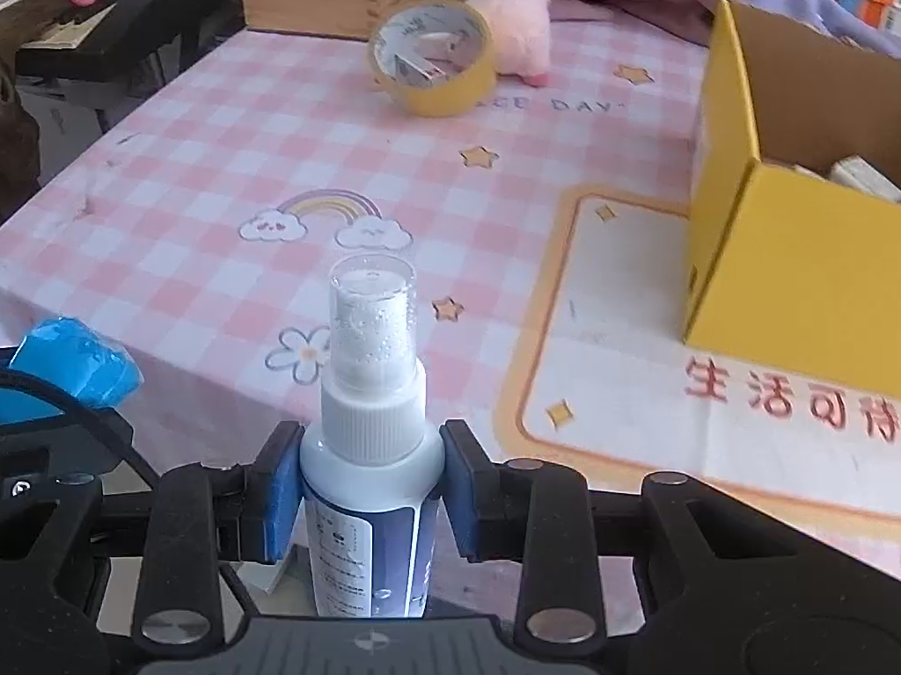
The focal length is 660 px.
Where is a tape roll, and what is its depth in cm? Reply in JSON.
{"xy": [431, 54], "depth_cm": 48.0}
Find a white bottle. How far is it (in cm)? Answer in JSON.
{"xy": [372, 458], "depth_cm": 11.5}
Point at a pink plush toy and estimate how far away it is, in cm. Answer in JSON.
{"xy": [514, 10], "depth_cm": 45.5}
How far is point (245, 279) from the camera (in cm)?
36.7
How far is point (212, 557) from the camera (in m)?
0.071
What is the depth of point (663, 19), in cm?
57.5
